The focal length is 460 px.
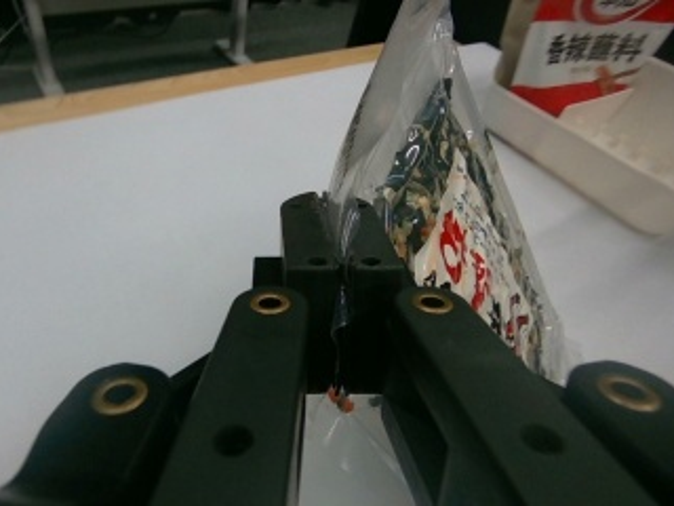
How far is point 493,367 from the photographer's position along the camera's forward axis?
2.48 inches

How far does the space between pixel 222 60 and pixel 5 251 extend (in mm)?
1849

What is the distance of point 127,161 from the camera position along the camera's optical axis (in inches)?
14.01

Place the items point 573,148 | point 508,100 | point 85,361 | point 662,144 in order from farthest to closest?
point 662,144, point 508,100, point 573,148, point 85,361

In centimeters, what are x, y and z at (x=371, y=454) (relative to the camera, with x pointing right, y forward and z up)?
(1.7, 23.0, -10.1)

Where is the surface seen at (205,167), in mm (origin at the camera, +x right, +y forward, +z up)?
(-110, 372, 71)

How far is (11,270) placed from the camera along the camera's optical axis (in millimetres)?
261

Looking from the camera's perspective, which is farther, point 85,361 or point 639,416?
point 85,361

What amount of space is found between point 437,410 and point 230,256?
26.4cm

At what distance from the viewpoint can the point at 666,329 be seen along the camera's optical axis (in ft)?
1.180

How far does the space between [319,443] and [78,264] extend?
0.186m

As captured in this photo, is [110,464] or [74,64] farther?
[74,64]

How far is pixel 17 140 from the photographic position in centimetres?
34.4

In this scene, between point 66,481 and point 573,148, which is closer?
point 66,481

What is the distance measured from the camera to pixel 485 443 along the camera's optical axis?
5.1 centimetres

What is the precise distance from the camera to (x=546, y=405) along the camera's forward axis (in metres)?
0.057

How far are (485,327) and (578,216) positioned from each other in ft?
1.372

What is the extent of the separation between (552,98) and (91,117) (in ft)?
1.471

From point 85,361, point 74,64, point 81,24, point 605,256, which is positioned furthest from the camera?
point 81,24

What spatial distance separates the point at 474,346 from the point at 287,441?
0.031 meters

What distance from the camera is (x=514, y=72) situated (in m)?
0.473

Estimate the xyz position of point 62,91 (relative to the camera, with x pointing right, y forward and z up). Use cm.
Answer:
(-94.7, 147.5, 55.7)

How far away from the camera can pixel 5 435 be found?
19.8cm
